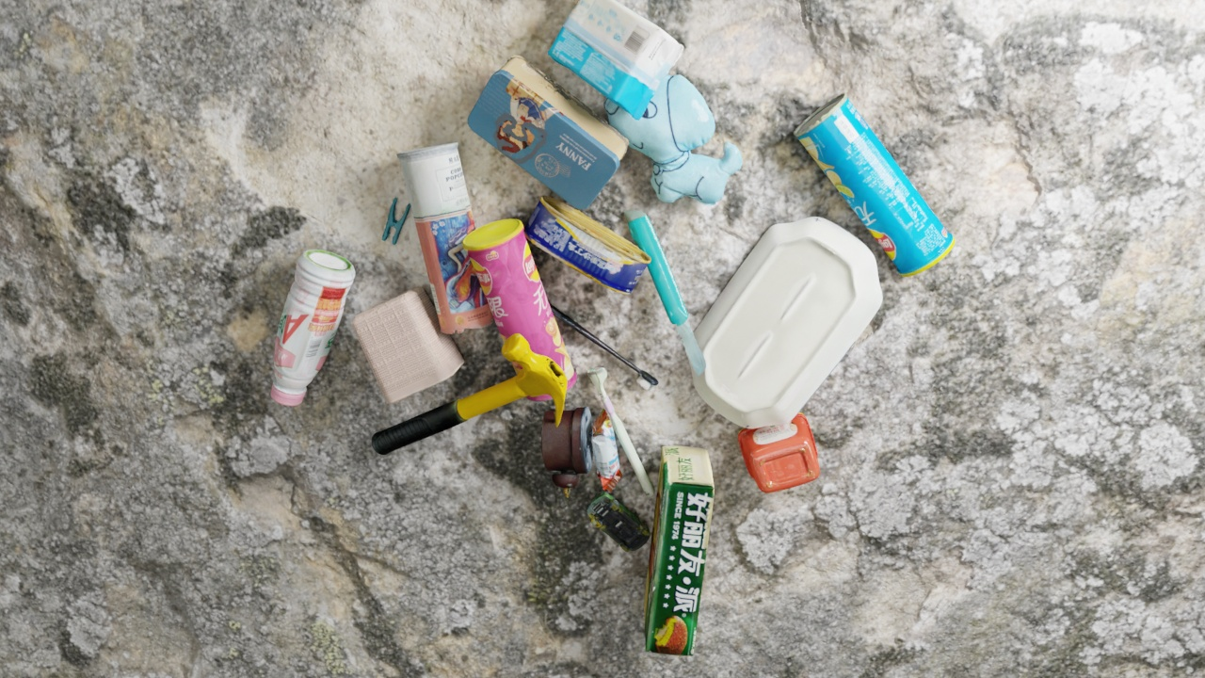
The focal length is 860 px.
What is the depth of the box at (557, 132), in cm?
96.7
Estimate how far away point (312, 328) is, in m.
1.026
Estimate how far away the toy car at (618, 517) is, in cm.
112.5
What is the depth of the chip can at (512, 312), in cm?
101.4
